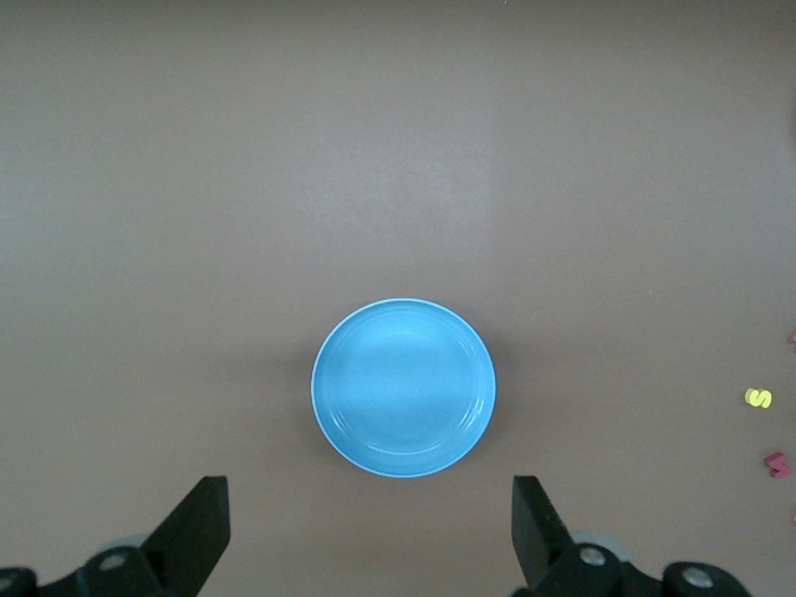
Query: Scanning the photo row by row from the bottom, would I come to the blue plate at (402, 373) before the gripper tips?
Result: no
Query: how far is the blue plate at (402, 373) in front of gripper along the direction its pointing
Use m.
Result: 0.366 metres
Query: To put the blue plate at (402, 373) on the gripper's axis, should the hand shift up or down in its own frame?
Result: down
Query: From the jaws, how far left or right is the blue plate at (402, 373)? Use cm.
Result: 1.0 centimetres to the right
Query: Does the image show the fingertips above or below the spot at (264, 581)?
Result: above
